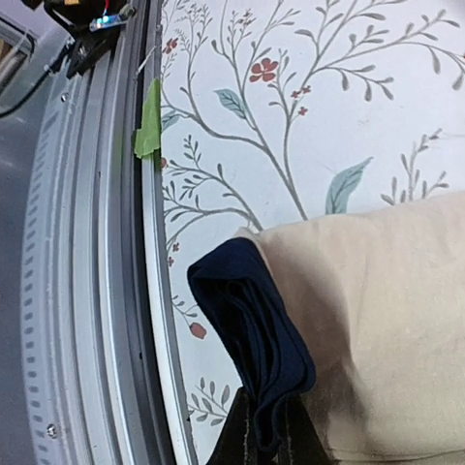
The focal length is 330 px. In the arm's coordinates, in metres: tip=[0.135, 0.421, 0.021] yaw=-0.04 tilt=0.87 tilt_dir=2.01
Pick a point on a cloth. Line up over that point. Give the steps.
Cloth: at (235, 293)
Spot straight below the gripper: (285, 392)
Offset right in the image ≈ -0.003 m
Offset up in the image ≈ 0.033 m
Image right, in the arm's axes = (cos(yaw), sin(yaw)) = (cos(-0.04), sin(-0.04)) = (0.999, -0.040)
Image up, in the arm's axes = (-sin(yaw), cos(yaw)) = (0.040, 0.999)
Move = offset right * image right + offset up * image up = -0.003 * (0.999, -0.040) + 0.033 * (0.040, 0.999) = (-0.002, 0.033) m
New position = tip + move = (0.135, 0.421) + (-0.002, 0.033) = (0.133, 0.454) m
Distance to move = sqrt((-0.002)^2 + 0.033^2) = 0.033 m
Lined up already (within 0.02 m)? 0.033 >= 0.02, so no
